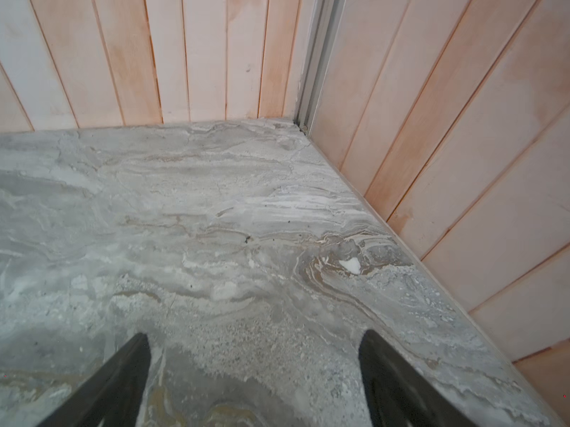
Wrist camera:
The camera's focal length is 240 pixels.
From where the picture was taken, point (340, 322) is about 21.2 centimeters away.
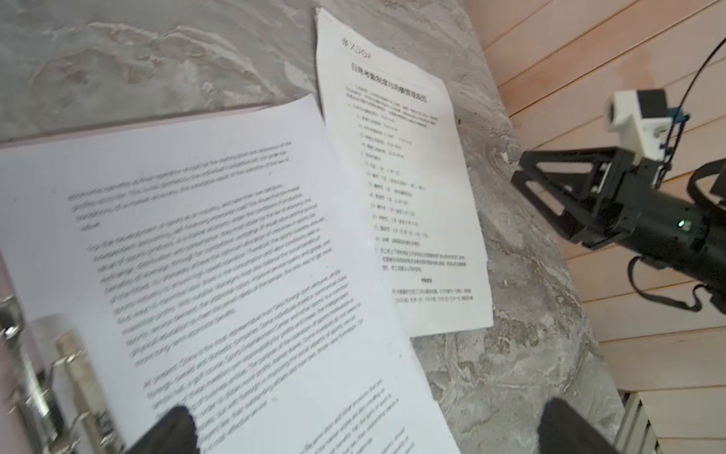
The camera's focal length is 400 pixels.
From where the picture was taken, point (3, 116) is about 20.4 centimeters away.
